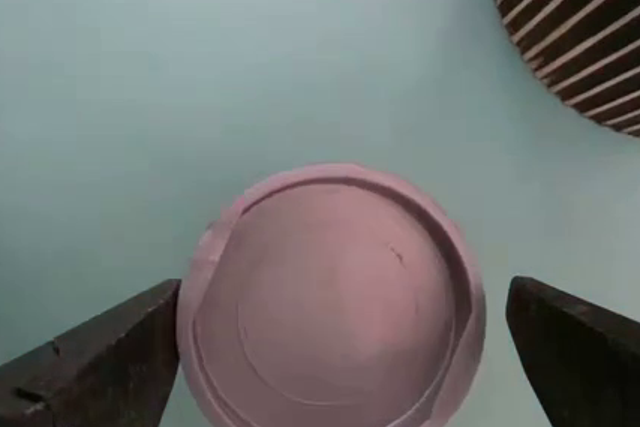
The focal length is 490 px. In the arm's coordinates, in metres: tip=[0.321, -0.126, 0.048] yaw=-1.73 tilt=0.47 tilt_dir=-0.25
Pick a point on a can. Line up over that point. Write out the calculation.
Can: pixel (331, 315)
Going straight down, the gripper lands at: (362, 306)
Error right in the picture ≈ -0.008 m
Error up in the picture ≈ -0.002 m
Picture right, in the arm's axes = (cos(yaw), sin(yaw)) = (cos(-1.73), sin(-1.73)) = (-0.159, -0.987)
Picture up, in the arm's axes = (-sin(yaw), cos(yaw)) = (0.987, -0.159)
Move = error right × picture right + error up × picture up = -0.008 × (-0.159, -0.987) + (-0.002) × (0.987, -0.159) = (-0.001, 0.008) m
Goal = tip + move = (0.321, -0.126) + (-0.001, 0.008) = (0.320, -0.118) m
Length of the move = √((-0.001)² + 0.008²) = 0.008 m
Already lined up (within 0.02 m)? 0.008 < 0.02, so yes
